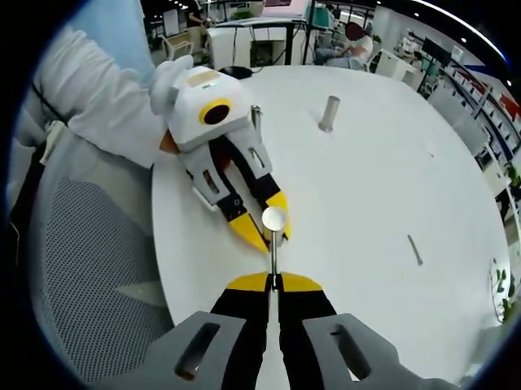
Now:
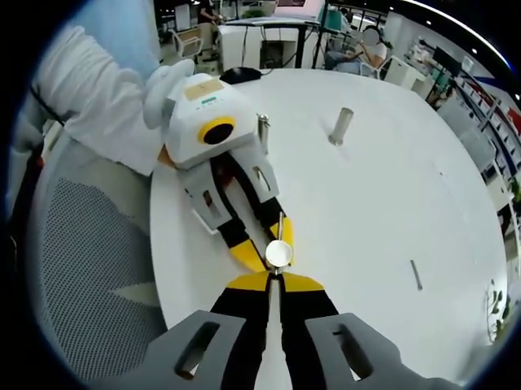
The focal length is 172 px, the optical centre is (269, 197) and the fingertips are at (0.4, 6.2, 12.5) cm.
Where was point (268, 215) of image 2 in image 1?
[263, 190]
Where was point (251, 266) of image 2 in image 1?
[249, 238]
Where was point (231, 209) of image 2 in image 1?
[229, 185]
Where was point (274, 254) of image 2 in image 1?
[269, 218]
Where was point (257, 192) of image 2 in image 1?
[252, 169]
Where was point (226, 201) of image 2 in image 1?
[225, 179]
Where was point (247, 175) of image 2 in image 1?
[242, 155]
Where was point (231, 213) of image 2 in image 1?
[229, 189]
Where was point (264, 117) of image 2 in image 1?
[256, 107]
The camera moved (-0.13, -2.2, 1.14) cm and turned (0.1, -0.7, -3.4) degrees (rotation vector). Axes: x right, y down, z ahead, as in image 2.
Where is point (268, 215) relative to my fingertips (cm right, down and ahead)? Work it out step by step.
In image 1: (263, 190)
Lens distortion: small
Without the rotation = (263, 190) rotated by (-0.1, 0.7, 3.4) degrees = (266, 190)
Disparity in y = 190 - 215 = -25 px
Pixels from centre = 190 - 197 = -7 px
Depth = (focal length · move down - pixels from centre · move ahead) / disparity = (172 · (-2.2) - (-7) · 1.14) / (-25) = (-378.4 - (-7.98)) / (-25) = -370.42 / (-25) = 14.8 cm
Right of the camera = (x - centre x) · depth / focal length = (268 - 269) · 14.8 / 172 = -0.1 cm
Down from the camera = (y - centre y) · depth / focal length = (215 - 197) · 14.8 / 172 = 1.5 cm
Offset = (right, down, depth) - fingertips = (-0.1, 1.5, 14.8) - (0.4, 6.2, 12.5) = (-0.5, -4.7, 2.3) cm
If I closed now, would that point be between the fingertips? no
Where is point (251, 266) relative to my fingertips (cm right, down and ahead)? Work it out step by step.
In image 1: (249, 238)
Lens distortion: too large to triangulate
Estimated depth ≈ 14.4 cm
Right of the camera ≈ -1.7 cm
Down from the camera ≈ 6.1 cm
Offset = (right, down, depth) - fingertips = (-1.7, 6.1, 14.4) - (0.4, 6.2, 12.5) = (-2.1, -0.1, 1.9) cm
If I closed now, would that point be between the fingertips? no
